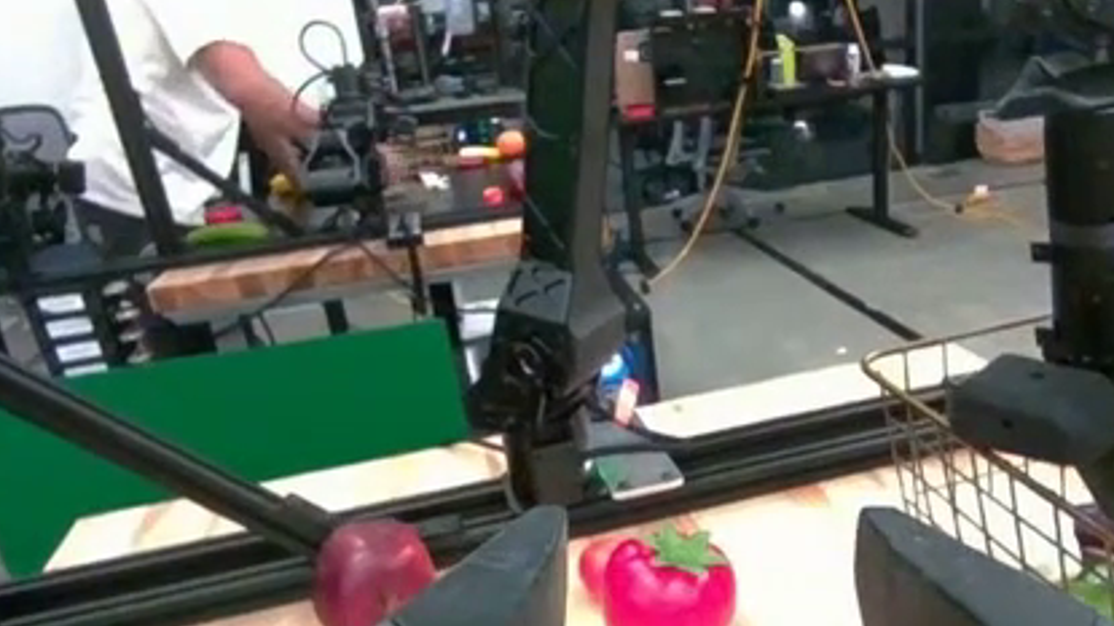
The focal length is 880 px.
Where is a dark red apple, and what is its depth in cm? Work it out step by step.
Pixel: (371, 562)
Opposite edges: (315, 609), (415, 532)
Span in the image = sqrt((415 - 315)^2 + (609 - 532)^2) = 126 px
Actual span: about 6.7 cm
Depth = focal length * actual span / span in the image = 880 * 6.7 / 126 = 46.8 cm
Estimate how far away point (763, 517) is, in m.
0.573
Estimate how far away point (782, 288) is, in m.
3.488
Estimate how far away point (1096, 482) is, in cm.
42.4
